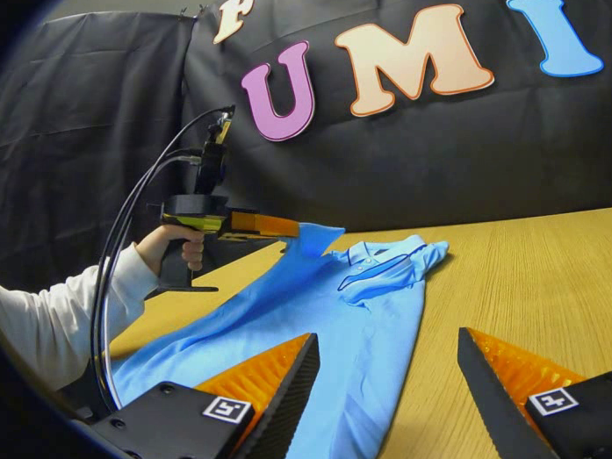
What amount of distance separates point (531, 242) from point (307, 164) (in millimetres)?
607

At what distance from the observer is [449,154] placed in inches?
21.57

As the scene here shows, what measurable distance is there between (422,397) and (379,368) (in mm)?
55

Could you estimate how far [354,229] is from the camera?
2.580 feet

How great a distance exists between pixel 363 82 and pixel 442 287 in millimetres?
570

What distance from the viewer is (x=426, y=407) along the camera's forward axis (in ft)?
0.526

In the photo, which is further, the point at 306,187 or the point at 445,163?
the point at 306,187

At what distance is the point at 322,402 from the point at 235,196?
883 millimetres

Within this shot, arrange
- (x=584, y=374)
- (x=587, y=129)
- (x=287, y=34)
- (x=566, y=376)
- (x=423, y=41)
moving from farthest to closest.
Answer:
(x=287, y=34) → (x=423, y=41) → (x=587, y=129) → (x=584, y=374) → (x=566, y=376)

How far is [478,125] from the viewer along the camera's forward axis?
48.1cm

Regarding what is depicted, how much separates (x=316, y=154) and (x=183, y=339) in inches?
23.82

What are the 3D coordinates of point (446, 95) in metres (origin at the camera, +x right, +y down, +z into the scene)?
(0.292, -0.343, 0.497)

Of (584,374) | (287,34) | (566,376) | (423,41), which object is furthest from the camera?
(287,34)

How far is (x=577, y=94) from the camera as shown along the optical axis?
30.2 cm

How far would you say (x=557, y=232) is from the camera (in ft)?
1.144

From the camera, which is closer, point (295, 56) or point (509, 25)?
point (509, 25)

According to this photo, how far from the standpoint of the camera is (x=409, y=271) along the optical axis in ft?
1.212

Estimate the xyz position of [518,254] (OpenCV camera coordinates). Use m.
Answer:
(0.321, 0.049, 0.340)

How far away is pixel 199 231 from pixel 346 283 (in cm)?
22.2

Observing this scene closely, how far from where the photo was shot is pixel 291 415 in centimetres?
8.8

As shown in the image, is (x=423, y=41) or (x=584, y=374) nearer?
(x=584, y=374)

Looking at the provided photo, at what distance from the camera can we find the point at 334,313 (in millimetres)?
357

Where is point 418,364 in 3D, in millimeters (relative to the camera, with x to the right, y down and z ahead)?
(92, 143, 214)
